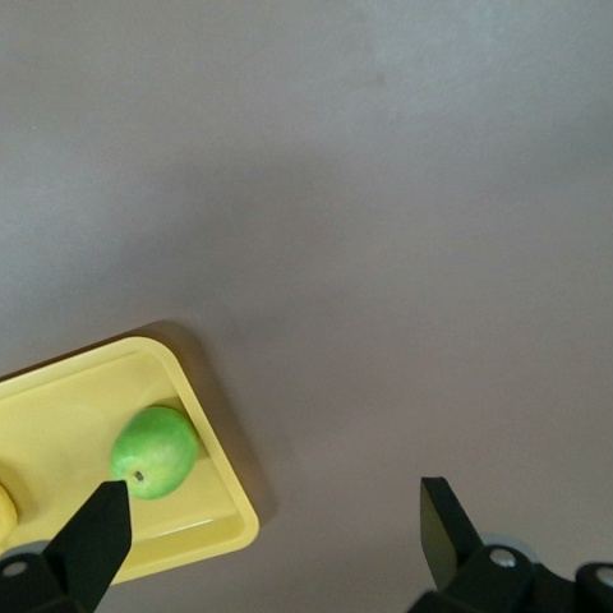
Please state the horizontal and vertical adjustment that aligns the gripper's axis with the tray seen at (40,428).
Left 0.264 m / down 0.104 m.
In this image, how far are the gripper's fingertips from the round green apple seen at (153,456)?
0.315 m.
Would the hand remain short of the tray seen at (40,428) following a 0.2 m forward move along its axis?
Yes.
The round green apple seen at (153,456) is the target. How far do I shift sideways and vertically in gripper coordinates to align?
Left 0.125 m / down 0.105 m.
